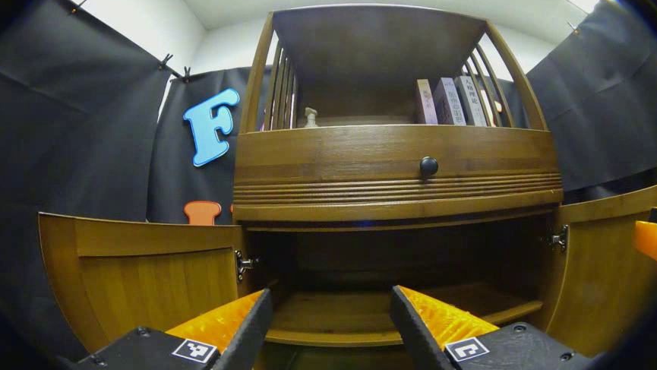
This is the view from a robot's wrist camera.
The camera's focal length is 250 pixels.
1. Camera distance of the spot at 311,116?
about 67.5 cm
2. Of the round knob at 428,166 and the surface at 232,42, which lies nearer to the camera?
the round knob at 428,166
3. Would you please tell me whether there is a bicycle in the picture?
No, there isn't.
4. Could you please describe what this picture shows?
An open gripper with orange pads faces a brown wooden cabinet with its lower doors open and some books on top, with dark sheets and a blue letter F hanging behind it.
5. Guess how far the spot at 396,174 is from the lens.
about 30.5 cm
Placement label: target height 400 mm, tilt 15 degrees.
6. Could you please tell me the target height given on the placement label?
The target height on the label is 400 mm.
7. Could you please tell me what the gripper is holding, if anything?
Nothing; it's empty.
